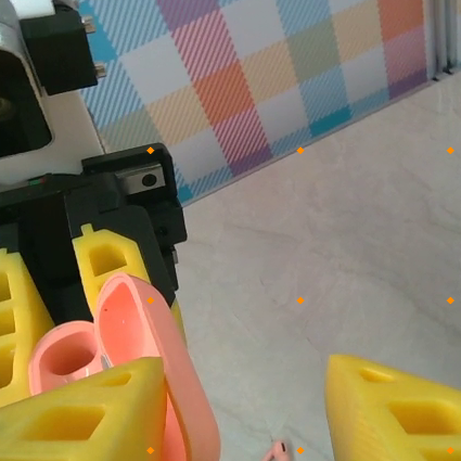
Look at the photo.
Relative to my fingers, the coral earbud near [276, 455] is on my right.
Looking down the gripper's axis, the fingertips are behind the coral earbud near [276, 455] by 19 cm.
